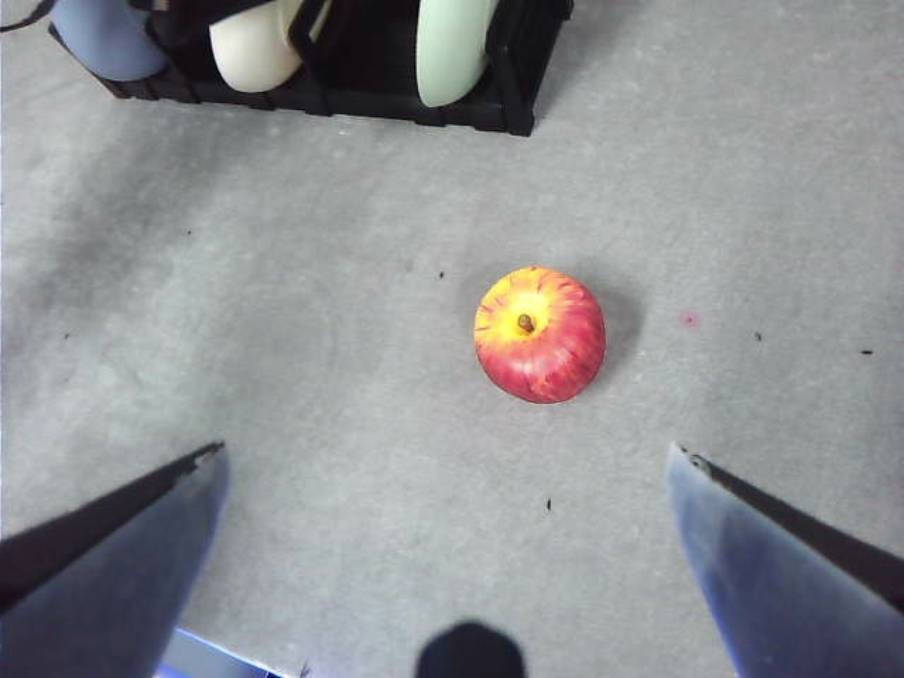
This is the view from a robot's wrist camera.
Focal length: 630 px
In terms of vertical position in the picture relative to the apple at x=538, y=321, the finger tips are further down.
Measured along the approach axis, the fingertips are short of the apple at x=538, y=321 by 197 mm.
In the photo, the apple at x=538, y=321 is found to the right of the gripper.
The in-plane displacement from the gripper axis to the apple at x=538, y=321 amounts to 40 mm right and 40 mm down.
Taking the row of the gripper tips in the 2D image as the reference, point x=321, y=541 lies below it.
